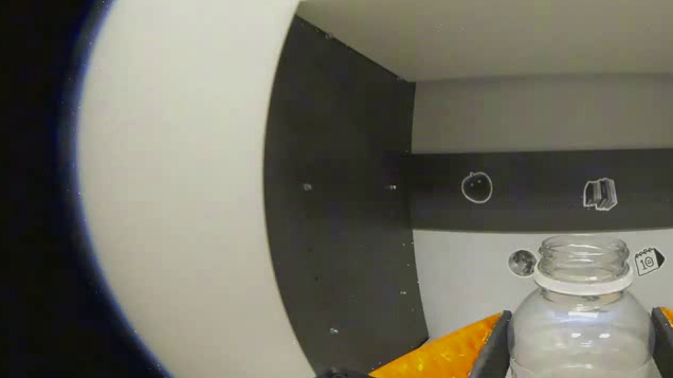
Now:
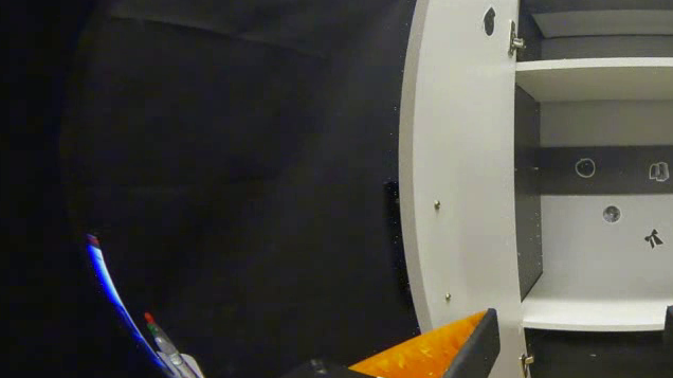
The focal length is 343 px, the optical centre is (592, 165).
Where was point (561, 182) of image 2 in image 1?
[441, 210]
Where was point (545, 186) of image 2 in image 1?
[418, 216]
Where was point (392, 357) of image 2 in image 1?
on the gripper
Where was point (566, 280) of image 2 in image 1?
hidden
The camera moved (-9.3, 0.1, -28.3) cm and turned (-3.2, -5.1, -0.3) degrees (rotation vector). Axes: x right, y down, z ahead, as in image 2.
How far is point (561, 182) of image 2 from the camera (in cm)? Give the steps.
Same point in image 1: (441, 210)
Lens distortion: too large to triangulate
Estimated depth ≈ 71.2 cm
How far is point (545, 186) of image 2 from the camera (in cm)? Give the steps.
Same point in image 1: (418, 216)
Lens distortion: too large to triangulate
Estimated depth ≈ 71.2 cm
